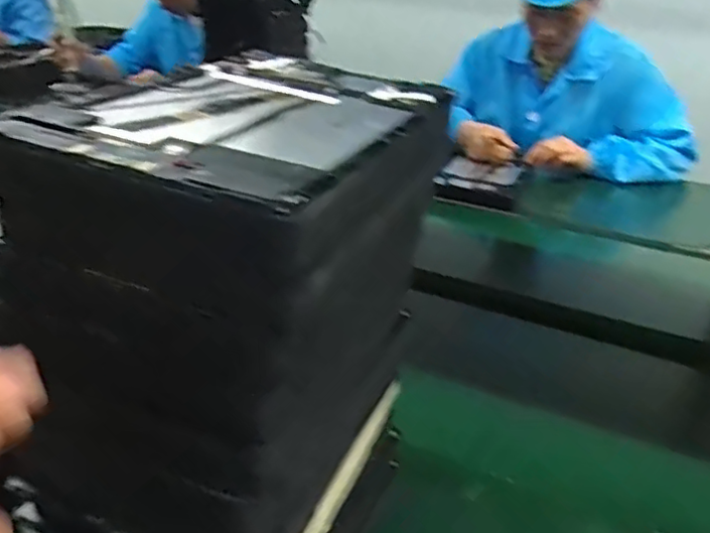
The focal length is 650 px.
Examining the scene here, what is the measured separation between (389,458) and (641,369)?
680 mm

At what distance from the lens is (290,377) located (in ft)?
0.897

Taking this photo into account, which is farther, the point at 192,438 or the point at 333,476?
the point at 333,476

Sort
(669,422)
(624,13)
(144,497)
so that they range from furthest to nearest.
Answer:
1. (624,13)
2. (669,422)
3. (144,497)

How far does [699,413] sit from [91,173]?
41.55 inches

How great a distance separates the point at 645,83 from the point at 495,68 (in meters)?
0.330

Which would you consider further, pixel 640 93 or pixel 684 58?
pixel 684 58

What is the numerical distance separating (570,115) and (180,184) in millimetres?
1425

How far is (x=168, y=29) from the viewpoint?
1823 mm

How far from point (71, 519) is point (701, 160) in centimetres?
192.5

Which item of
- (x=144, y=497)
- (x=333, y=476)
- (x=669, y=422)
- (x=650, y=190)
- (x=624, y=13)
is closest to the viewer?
(x=144, y=497)

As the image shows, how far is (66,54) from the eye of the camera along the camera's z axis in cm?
178.8

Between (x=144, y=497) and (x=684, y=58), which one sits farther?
(x=684, y=58)

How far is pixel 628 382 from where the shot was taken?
3.430 ft

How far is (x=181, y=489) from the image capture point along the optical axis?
0.296 metres

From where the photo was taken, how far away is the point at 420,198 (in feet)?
1.351

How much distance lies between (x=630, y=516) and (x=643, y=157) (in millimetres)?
1034

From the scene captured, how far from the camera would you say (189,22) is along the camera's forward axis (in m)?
1.848

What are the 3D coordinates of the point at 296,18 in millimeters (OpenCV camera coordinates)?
(-132, -554, 1445)

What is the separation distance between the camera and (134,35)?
176.6 centimetres

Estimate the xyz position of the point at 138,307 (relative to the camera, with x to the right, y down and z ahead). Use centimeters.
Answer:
(-9.1, 1.7, 26.8)

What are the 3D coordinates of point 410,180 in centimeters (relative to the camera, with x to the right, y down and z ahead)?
(3.0, -4.8, 36.0)

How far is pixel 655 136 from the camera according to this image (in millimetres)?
1402
